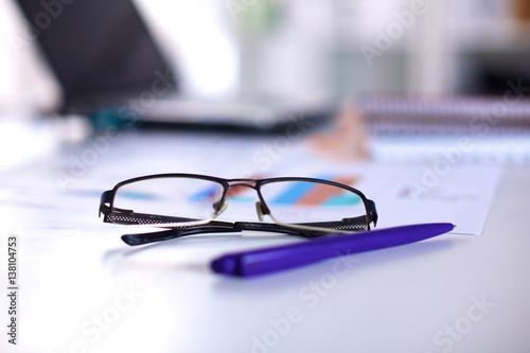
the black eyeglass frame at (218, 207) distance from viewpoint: 431 millimeters.
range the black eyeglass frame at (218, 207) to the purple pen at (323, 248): 79 millimeters.
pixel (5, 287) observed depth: 367 millimeters.
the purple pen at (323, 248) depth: 370 millimeters.
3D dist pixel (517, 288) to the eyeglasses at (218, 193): 158 millimeters.
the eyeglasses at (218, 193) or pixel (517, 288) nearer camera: Pixel (517, 288).
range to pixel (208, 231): 420 millimeters.
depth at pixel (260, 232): 424 millimeters.
